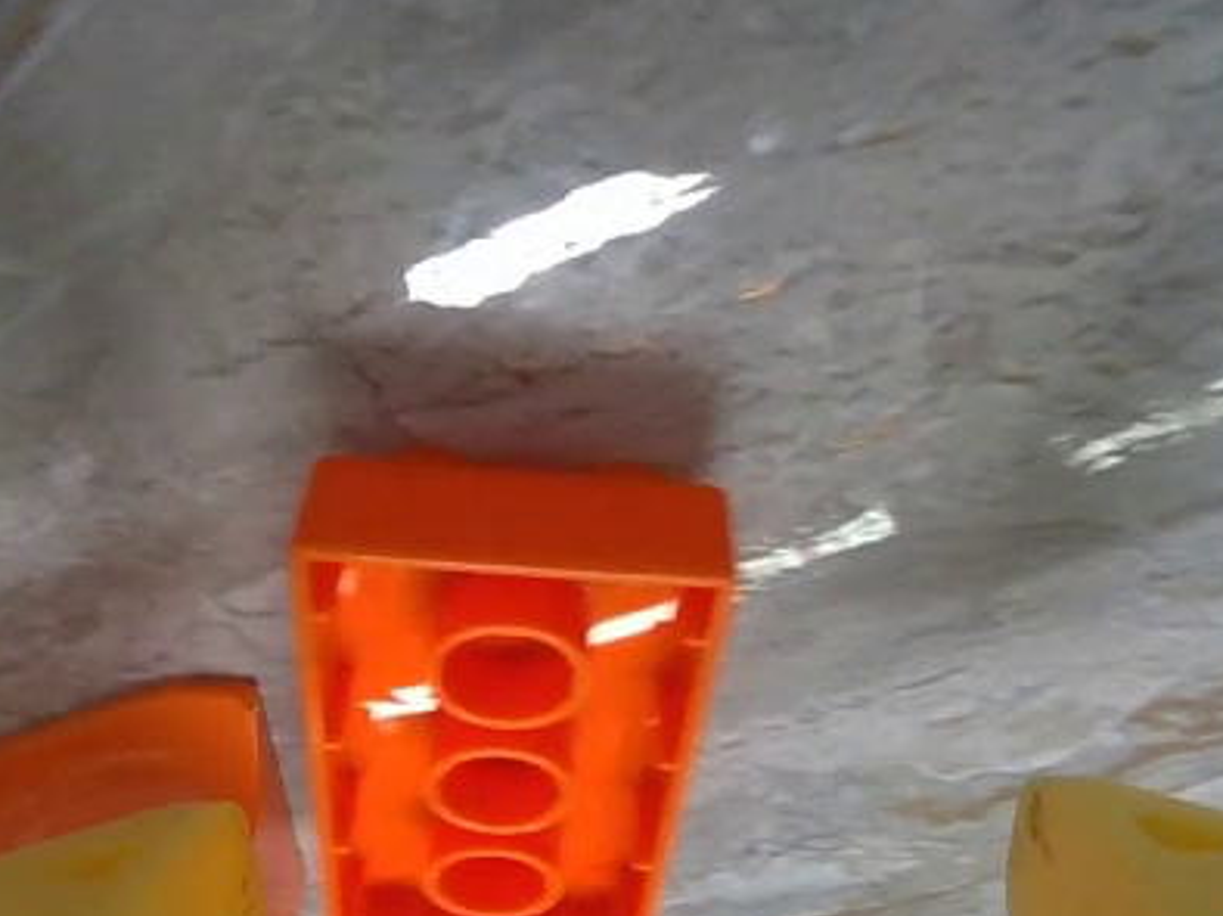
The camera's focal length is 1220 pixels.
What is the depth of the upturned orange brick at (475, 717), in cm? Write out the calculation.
True size ≈ 3.1 cm
Endpoints: (305, 711), (699, 727)
Size in pixels = √((699 − 305)² + (727 − 711)²) = 394 px
Distance = focal length × true size ÷ size in pixels = 1220 × 3.1 ÷ 394 = 9.6 cm
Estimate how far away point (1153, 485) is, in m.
0.099
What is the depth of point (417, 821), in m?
0.115
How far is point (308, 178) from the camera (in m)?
0.081
